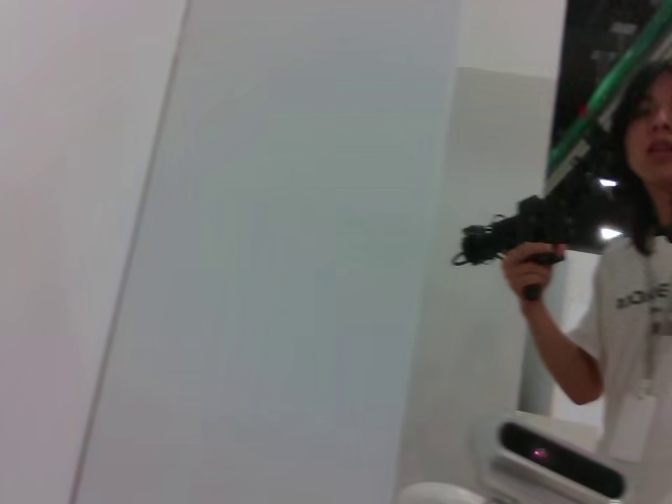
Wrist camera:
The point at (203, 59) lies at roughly 87.1cm from the camera.
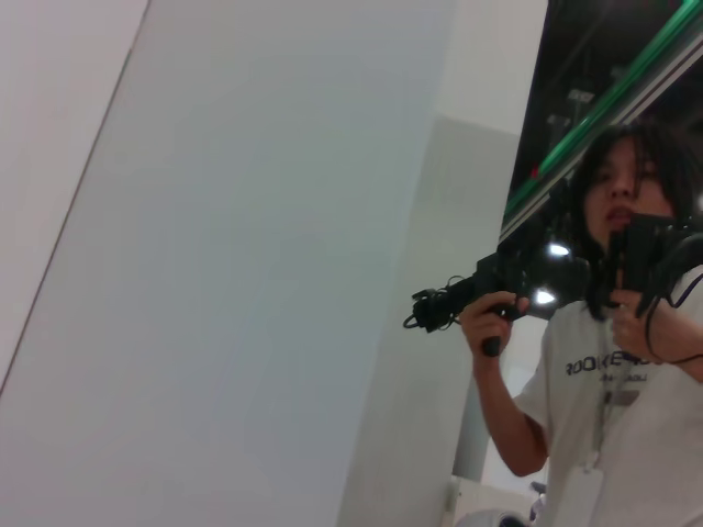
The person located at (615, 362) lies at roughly 109.9cm from the camera.
